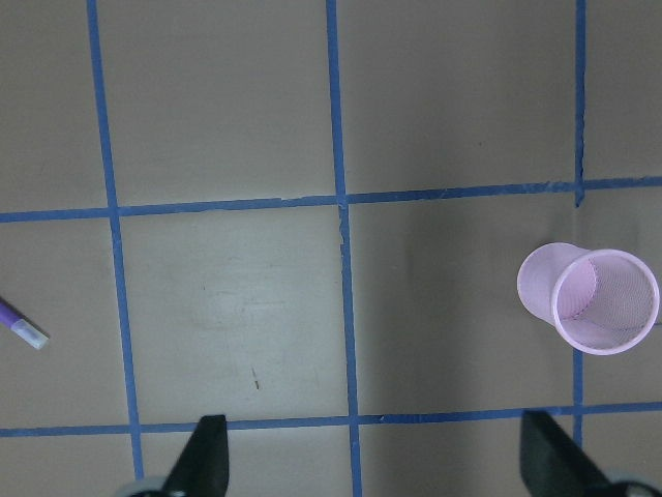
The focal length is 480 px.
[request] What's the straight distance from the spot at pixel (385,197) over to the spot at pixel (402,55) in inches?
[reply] Looks like 5.5 inches.
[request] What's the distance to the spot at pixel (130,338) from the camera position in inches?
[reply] I'd say 20.3 inches.
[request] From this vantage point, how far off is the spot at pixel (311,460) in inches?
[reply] About 20.8 inches from the camera.
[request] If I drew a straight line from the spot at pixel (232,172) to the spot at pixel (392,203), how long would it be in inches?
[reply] I'd say 6.6 inches.
